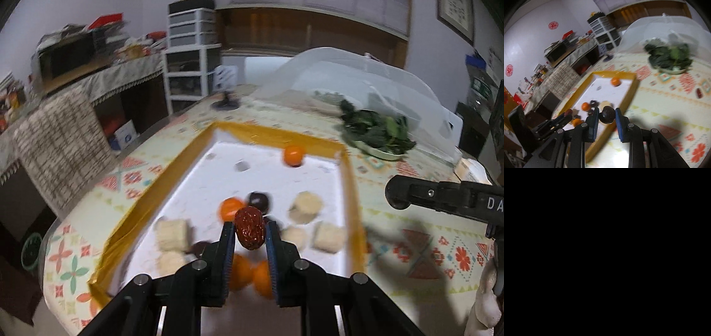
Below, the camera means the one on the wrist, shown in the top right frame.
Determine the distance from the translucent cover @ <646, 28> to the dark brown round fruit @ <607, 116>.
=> Around 49.4 cm
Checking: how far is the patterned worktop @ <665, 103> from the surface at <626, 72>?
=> Around 16.0 cm
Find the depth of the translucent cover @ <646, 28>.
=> Around 31.1 cm
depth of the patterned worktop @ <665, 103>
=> Around 16.5 cm
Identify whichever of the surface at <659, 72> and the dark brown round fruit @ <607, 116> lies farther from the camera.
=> The surface at <659, 72>
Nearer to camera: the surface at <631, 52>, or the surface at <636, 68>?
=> The surface at <636, 68>
